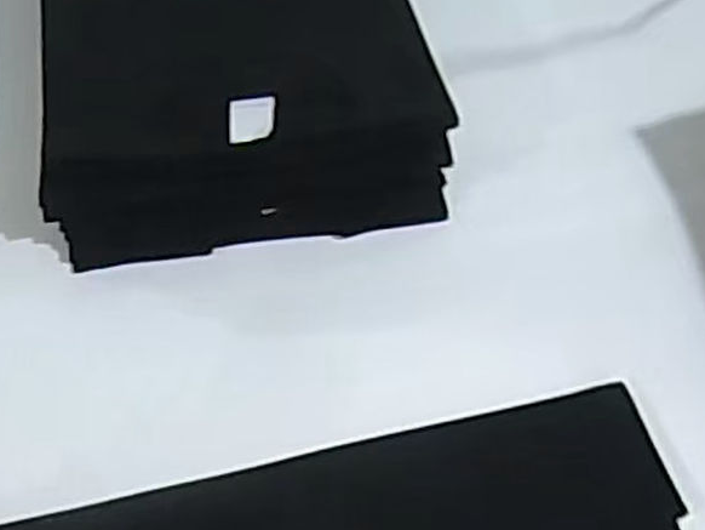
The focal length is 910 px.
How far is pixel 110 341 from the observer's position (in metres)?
0.688

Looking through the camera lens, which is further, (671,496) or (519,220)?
(519,220)

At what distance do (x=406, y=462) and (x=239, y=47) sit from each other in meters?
0.332

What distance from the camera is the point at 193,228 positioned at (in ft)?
2.216

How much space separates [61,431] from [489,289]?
1.127 ft

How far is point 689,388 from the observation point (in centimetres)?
67.9

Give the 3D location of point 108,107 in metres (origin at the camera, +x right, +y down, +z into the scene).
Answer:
(-0.183, -0.118, 0.660)

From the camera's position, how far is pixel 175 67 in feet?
2.206

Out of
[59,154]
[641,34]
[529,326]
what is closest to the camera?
[59,154]

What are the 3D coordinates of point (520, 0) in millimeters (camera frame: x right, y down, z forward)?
(156, -250, 872)

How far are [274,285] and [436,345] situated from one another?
5.14 inches

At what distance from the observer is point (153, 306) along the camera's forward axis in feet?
2.272

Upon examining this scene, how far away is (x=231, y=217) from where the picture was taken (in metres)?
0.678

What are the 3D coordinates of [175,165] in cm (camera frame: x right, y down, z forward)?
(-13.3, -7.4, 66.4)

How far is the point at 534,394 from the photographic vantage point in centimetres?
68.5

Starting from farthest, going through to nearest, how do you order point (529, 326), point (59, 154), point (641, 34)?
point (641, 34) > point (529, 326) > point (59, 154)

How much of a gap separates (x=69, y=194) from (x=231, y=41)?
170 mm

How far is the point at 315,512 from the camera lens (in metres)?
0.660

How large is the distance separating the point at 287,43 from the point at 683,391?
1.251ft

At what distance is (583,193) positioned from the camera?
0.726 meters

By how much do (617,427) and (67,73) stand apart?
47.3 centimetres

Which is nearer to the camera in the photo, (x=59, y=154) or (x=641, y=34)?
(x=59, y=154)

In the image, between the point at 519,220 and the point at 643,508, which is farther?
the point at 519,220
